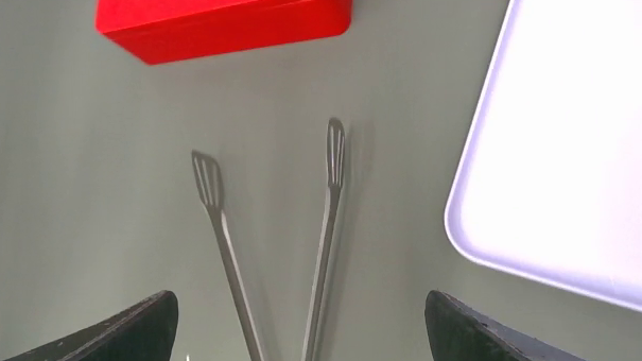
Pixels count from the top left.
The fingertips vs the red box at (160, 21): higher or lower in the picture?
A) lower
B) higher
A
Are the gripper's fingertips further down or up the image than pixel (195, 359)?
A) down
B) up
B
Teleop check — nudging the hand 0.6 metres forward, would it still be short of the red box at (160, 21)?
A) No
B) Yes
A
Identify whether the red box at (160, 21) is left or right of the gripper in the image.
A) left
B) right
A
